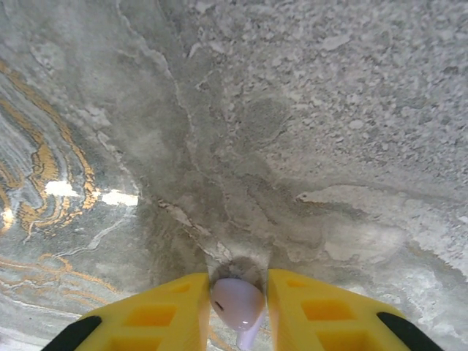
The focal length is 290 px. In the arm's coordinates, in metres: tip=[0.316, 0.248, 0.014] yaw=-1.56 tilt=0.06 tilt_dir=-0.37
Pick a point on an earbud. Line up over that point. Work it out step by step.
Earbud: at (238, 303)
Going straight down, the gripper lands at: (238, 283)
Offset right in the picture: about 0.000 m
Offset up in the picture: about 0.000 m
Picture right, in the arm's axes = (cos(yaw), sin(yaw)) = (cos(-1.56), sin(-1.56)) = (0.011, -1.000)
Picture up, in the arm's axes = (-sin(yaw), cos(yaw)) = (1.000, 0.011)
Move = offset right * picture right + offset up * picture up = 0.000 * (0.011, -1.000) + 0.000 * (1.000, 0.011) = (0.000, 0.000) m
Goal = tip + move = (0.316, 0.248) + (0.000, 0.000) = (0.316, 0.248) m
Length of the move = sqrt(0.000^2 + 0.000^2) = 0.000 m
Lined up already (within 0.02 m)? 0.000 < 0.02, so yes
